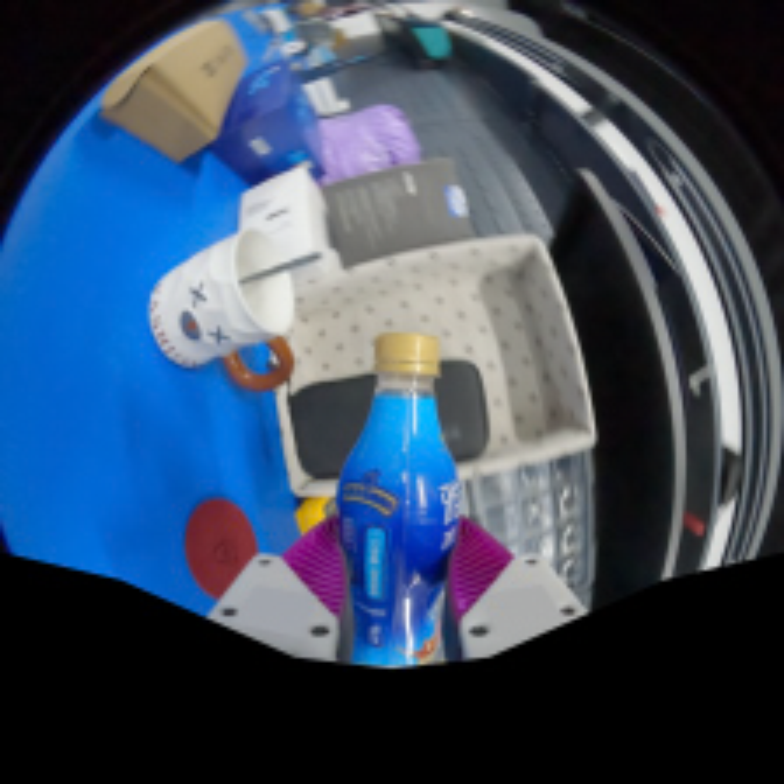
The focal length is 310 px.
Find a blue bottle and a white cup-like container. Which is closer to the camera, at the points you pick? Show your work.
Blue bottle: pixel (397, 491), depth ≈ 10.0 cm
White cup-like container: pixel (201, 313), depth ≈ 15.7 cm
Depths: 10.0 < 15.7
Closer: blue bottle
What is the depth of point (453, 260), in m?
0.336
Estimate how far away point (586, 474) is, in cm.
35.5
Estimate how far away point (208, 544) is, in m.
0.181
